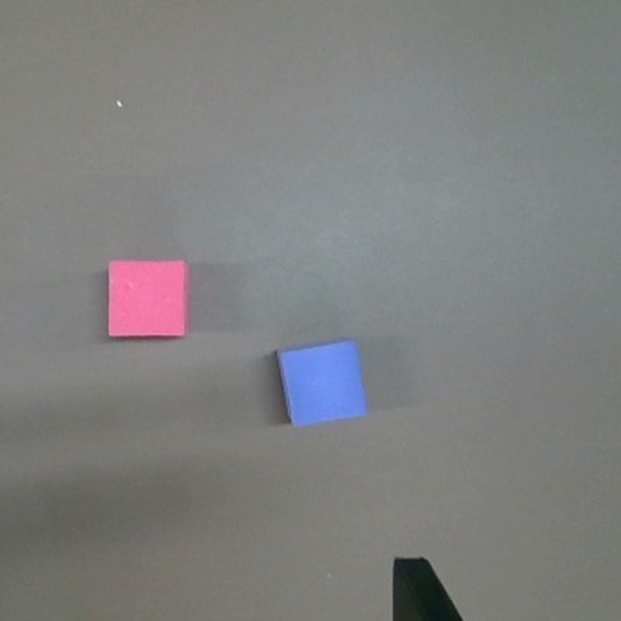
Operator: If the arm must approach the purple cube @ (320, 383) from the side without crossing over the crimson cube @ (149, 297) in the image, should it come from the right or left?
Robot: Right
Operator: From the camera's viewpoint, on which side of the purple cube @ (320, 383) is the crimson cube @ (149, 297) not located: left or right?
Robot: Right
